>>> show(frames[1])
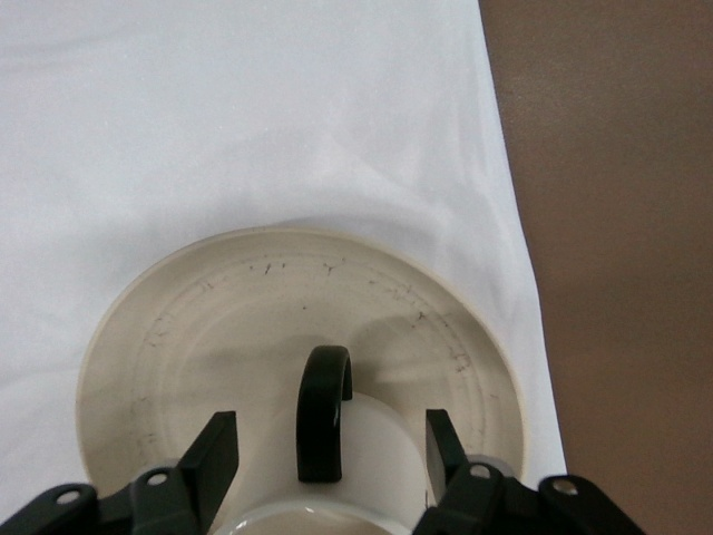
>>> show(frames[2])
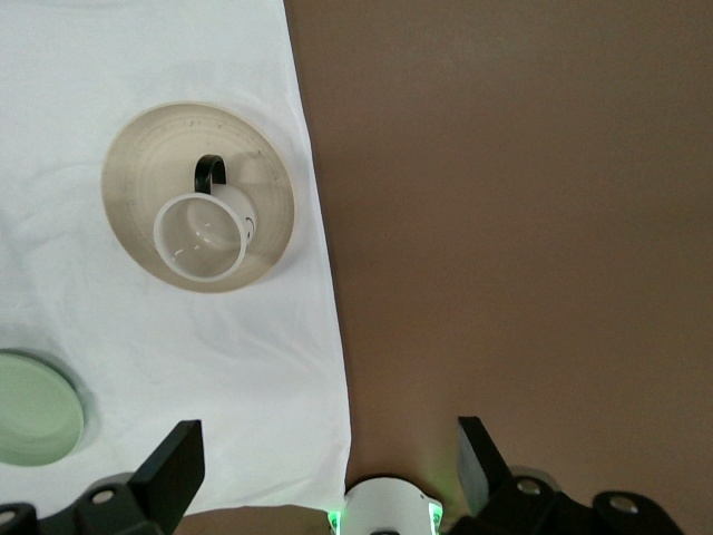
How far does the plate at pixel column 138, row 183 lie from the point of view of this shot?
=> approximately 20.0 inches
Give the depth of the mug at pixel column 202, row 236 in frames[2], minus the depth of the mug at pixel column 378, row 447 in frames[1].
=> 13.8 inches
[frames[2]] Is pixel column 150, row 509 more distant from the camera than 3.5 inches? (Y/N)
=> Y
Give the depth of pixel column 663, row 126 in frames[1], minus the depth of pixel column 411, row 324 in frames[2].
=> -14.9 inches
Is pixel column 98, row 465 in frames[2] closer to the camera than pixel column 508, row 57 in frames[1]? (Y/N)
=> N
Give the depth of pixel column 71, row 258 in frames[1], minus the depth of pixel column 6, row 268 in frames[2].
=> -13.0 inches
